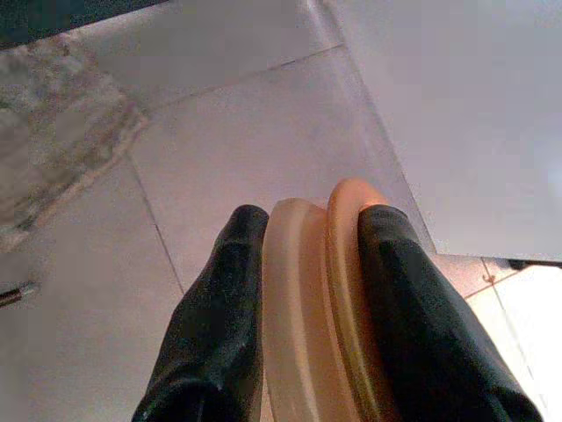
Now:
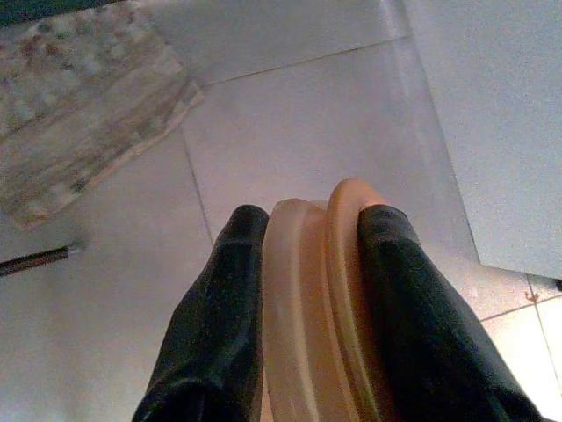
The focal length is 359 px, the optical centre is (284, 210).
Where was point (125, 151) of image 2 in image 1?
[72, 184]
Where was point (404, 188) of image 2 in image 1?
hidden
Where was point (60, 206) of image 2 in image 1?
[8, 246]
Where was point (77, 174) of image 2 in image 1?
[23, 212]
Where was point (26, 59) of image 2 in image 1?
out of view
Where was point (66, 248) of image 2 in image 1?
[18, 290]
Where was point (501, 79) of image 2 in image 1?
[427, 79]
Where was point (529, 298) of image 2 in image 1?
[487, 280]
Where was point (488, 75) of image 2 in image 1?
[416, 75]
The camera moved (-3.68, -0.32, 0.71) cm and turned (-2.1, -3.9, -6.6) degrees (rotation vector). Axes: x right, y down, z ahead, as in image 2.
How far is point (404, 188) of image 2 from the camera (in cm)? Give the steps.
Match in image 1: hidden, so can't triangulate
Depth by eye: about 71.2 cm
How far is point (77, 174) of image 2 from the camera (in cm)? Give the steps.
Match in image 1: (23, 212)
Lens distortion: small
Corrected for the turn = (23, 212) rotated by (2.1, 3.9, 6.6) degrees = (60, 172)
Shift in x = 60 - 77 = -17 px
Pixels from centre = 60 - 284 = -224 px
Depth = (focal length * move right - pixels from centre * move ahead) / shift = (359 * (-3.68) - (-224) * 0.71) / (-17) = (-1321.12 - (-159.04)) / (-17) = -1162.08 / (-17) = 68.4 cm
